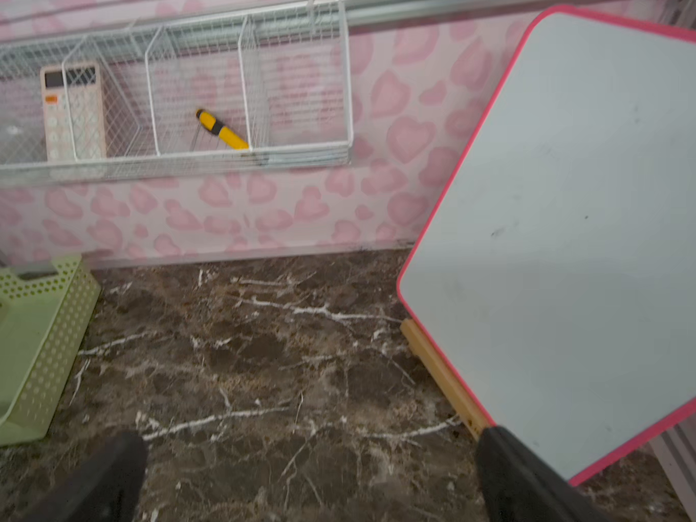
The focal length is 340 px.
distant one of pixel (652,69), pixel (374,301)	pixel (374,301)
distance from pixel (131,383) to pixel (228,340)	16.1 centimetres
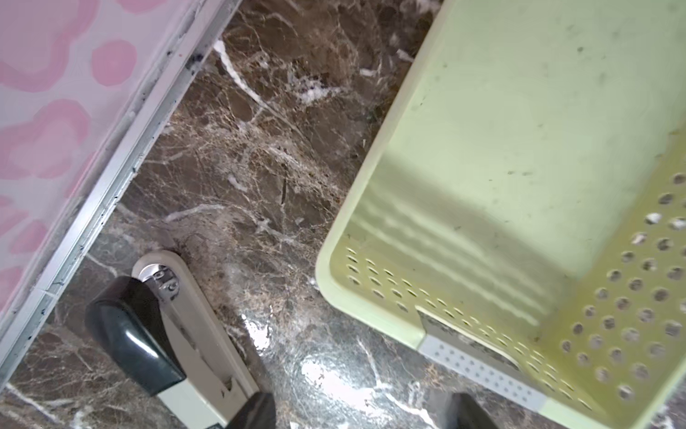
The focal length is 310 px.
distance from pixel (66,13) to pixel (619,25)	33.7 centimetres
